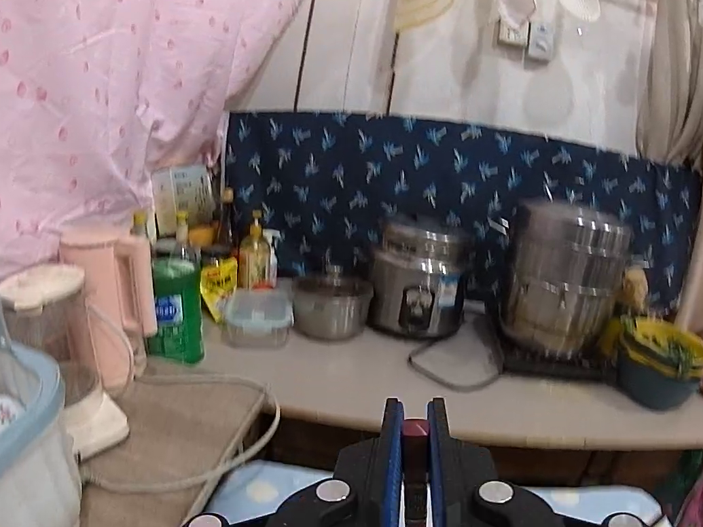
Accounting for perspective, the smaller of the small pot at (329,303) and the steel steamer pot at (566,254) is the small pot.
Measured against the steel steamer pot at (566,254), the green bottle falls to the left in the image.
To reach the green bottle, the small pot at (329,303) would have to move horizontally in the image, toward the left.
